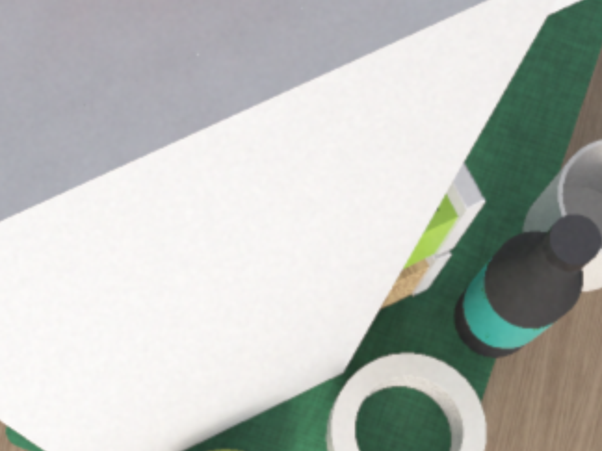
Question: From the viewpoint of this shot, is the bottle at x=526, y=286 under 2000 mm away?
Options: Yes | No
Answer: Yes

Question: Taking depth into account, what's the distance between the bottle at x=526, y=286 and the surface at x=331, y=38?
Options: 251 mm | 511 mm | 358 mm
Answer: 511 mm

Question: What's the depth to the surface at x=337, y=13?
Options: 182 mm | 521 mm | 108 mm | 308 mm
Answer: 308 mm

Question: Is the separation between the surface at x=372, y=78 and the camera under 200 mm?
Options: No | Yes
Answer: No

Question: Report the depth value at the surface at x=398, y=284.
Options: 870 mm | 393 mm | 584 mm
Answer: 870 mm

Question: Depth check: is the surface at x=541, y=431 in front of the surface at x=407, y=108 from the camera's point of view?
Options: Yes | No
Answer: No

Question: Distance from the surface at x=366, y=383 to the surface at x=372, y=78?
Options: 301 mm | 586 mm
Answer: 586 mm

